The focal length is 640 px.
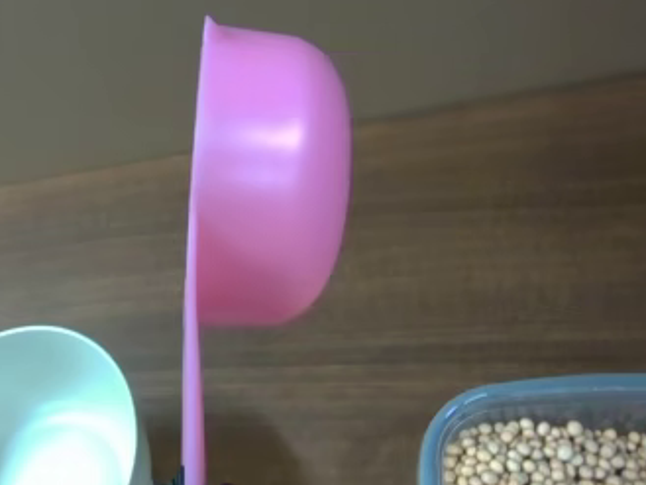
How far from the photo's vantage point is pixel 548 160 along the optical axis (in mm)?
512

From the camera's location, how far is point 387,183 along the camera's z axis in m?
0.53

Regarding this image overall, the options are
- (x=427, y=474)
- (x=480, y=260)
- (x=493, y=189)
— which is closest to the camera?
(x=427, y=474)

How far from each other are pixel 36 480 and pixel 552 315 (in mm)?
343

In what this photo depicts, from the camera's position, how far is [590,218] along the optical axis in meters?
0.47

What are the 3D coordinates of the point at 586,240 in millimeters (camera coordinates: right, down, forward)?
(170, 0, 463)

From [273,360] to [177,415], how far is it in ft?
0.25

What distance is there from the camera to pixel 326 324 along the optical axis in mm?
451

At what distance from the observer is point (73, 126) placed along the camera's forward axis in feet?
1.85

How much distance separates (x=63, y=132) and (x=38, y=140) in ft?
0.10

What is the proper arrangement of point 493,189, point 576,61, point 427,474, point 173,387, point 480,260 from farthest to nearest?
point 576,61, point 493,189, point 480,260, point 173,387, point 427,474

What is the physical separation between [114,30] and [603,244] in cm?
38.4

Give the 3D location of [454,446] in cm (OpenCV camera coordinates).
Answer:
(6.2, 9.9, 31.9)

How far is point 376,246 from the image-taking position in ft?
1.60

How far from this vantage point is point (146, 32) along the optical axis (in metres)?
0.49

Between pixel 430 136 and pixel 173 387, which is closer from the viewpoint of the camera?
pixel 173 387

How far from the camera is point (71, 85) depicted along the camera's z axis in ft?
1.73

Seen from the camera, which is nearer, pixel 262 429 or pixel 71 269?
pixel 262 429

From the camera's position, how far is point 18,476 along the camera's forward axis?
37.3cm

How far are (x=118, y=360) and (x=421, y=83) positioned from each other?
1.074ft

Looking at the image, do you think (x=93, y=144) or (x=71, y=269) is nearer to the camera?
(x=71, y=269)

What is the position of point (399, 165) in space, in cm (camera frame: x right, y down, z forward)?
(5.8, -6.0, 53.5)

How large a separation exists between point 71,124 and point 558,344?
43.2cm
